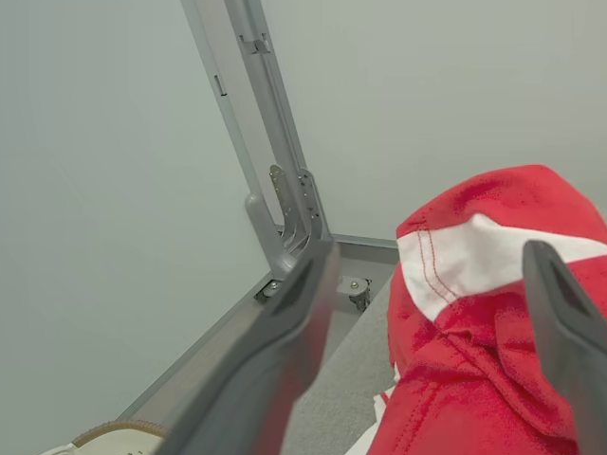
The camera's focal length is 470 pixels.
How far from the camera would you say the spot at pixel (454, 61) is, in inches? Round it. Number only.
26

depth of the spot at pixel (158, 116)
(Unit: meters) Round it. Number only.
0.75

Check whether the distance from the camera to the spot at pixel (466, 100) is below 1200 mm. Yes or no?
Yes

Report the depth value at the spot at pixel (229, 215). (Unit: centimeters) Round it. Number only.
90

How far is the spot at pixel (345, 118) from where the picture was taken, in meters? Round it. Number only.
0.83

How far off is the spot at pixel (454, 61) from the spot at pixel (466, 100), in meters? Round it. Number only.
0.06

